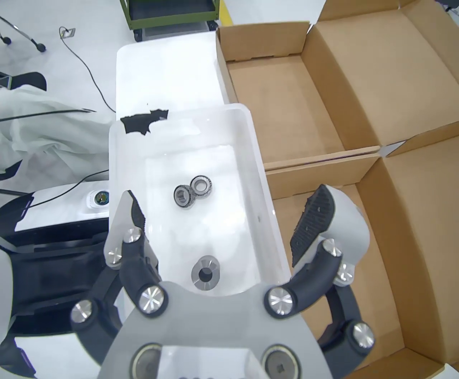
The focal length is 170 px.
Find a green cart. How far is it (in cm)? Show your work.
Position in the image: (142, 13)
Edges: (126, 20), (215, 20)
Apparent size = 215 - 126 = 89 px
Actual size ~ 61.5 cm
Depth = focal length * actual size / apparent size = 170 * 61.5 / 89 = 117.5 cm
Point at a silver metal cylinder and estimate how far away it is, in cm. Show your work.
Position in the image: (206, 271)
Edges: (191, 272), (219, 272)
Apparent size = 219 - 191 = 28 px
Actual size ~ 3.8 cm
Depth = focal length * actual size / apparent size = 170 * 3.8 / 28 = 23.1 cm
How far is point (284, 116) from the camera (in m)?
0.346
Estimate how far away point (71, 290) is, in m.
0.491
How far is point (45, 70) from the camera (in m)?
1.135
